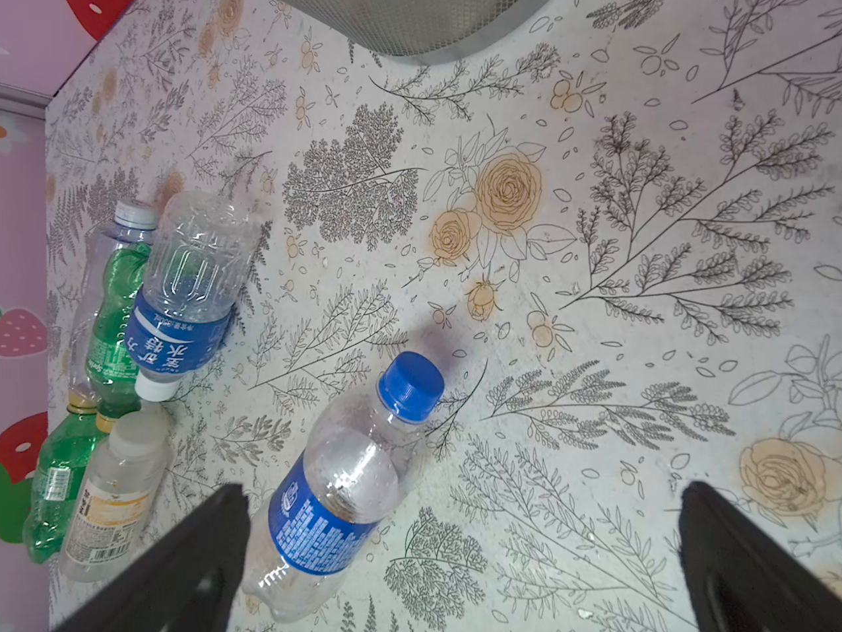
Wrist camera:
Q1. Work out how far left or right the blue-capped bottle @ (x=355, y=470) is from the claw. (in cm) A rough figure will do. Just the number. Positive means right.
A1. -5

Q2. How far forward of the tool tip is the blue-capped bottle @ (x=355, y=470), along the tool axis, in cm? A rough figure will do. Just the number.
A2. 9

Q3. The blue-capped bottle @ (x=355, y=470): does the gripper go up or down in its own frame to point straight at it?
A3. down

